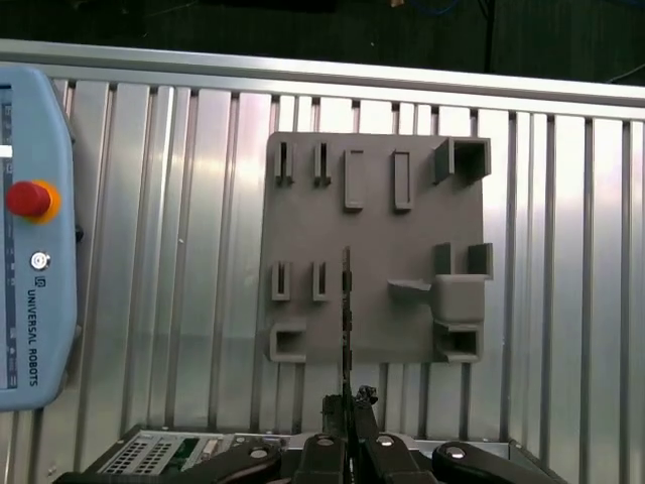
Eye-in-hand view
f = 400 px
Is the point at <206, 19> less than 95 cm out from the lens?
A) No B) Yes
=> A
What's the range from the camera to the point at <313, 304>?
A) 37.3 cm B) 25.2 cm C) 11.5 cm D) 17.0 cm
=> A
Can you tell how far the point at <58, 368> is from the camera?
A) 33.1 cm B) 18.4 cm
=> A
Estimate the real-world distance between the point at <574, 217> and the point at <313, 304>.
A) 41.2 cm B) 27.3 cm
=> B
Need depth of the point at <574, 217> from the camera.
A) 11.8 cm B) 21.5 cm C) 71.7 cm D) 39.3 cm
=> D
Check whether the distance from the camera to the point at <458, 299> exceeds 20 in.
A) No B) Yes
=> A
